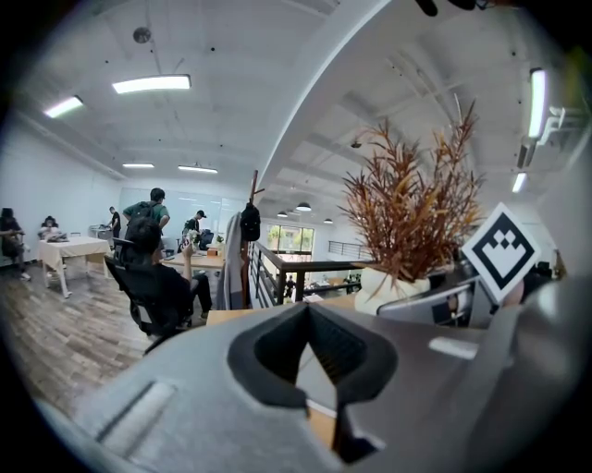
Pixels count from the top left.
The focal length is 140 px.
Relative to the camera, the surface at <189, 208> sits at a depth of 4.01 meters.
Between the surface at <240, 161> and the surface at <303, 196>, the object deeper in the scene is the surface at <303, 196>.
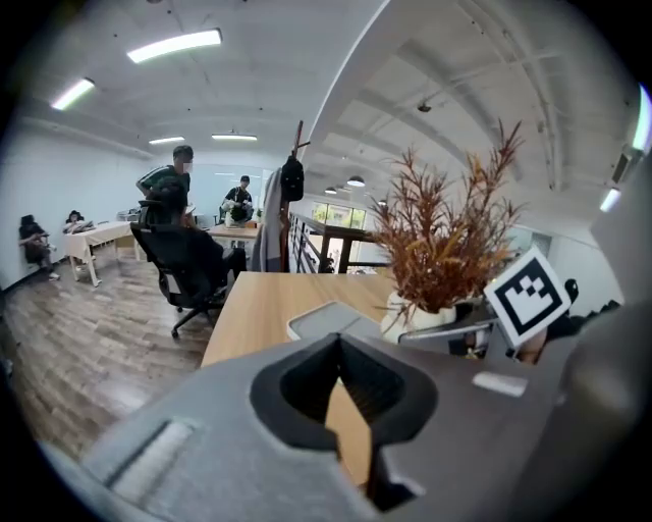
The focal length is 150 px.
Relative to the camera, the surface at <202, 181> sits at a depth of 3.58 meters.
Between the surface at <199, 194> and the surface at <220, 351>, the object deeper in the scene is the surface at <199, 194>.
